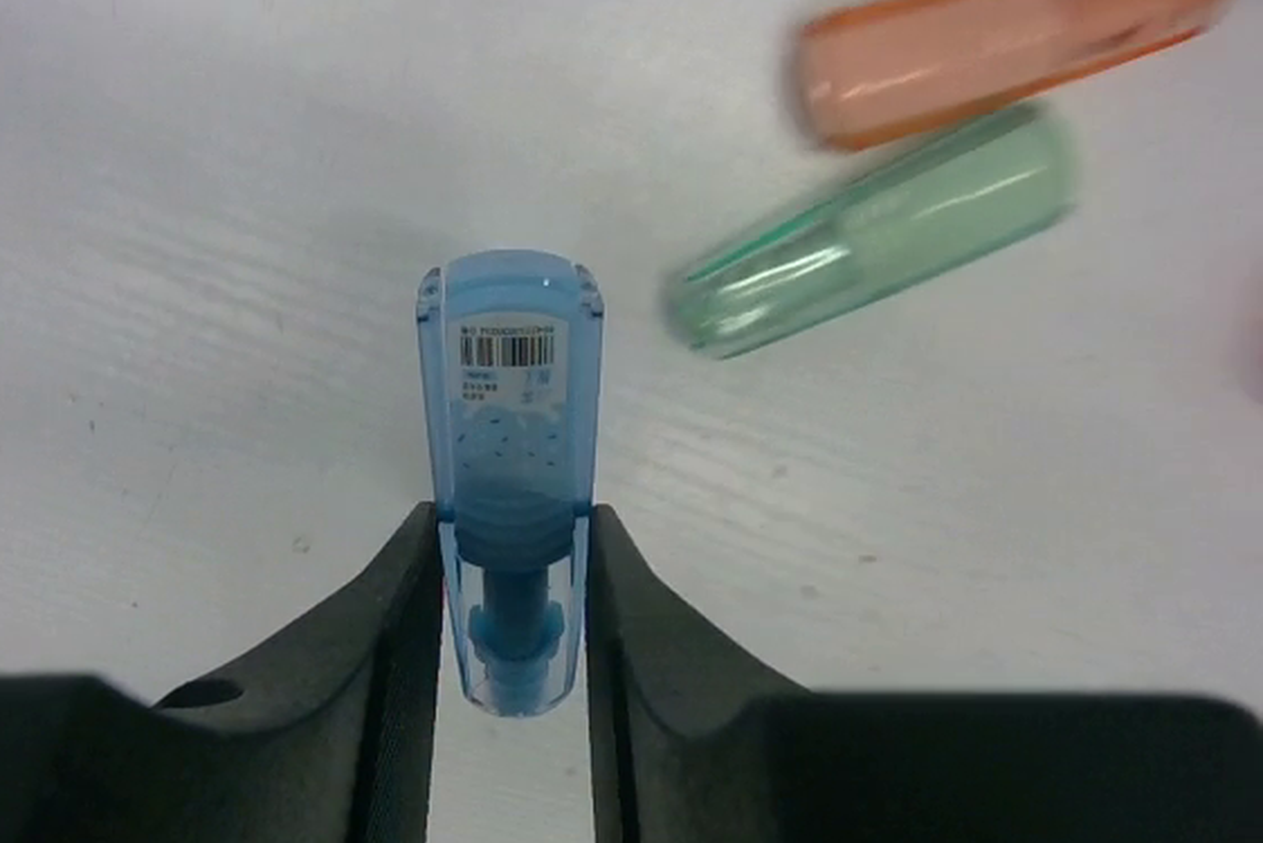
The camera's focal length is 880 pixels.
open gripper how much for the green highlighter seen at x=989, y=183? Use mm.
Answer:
26 mm.
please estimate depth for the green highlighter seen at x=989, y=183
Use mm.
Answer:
190 mm.
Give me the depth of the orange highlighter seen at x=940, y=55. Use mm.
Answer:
182 mm.
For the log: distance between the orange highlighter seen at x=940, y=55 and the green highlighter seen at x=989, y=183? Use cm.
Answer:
3.0 cm.
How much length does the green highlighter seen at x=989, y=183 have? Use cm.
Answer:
9.7 cm.
